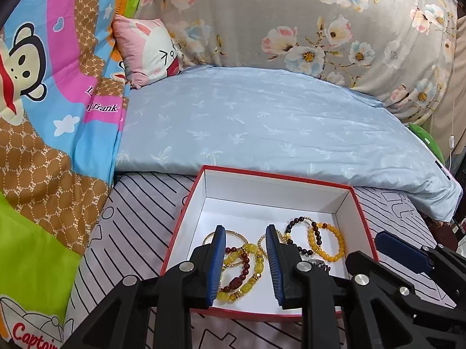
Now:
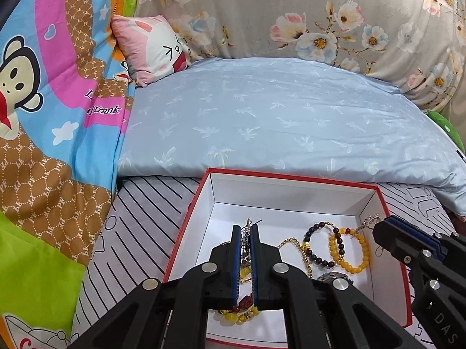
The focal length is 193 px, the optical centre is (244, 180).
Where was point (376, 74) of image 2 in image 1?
[360, 88]
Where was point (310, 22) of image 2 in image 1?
[300, 36]
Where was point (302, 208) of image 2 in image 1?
[284, 205]
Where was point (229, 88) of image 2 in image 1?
[220, 95]
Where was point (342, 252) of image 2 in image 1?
[319, 243]
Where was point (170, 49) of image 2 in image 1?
[165, 54]
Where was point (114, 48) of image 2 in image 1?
[113, 48]
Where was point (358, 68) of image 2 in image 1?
[343, 82]
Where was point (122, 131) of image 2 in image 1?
[120, 128]
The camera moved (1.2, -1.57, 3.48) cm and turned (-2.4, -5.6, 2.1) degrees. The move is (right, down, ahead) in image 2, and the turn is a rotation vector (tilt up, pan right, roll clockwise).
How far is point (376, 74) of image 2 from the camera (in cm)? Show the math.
In image 1: (360, 88)
Lens distortion: too large to triangulate
Estimated depth ≈ 78.3 cm
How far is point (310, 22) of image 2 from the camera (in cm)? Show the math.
In image 1: (300, 36)
Lens distortion: too large to triangulate
Estimated depth ≈ 65.5 cm
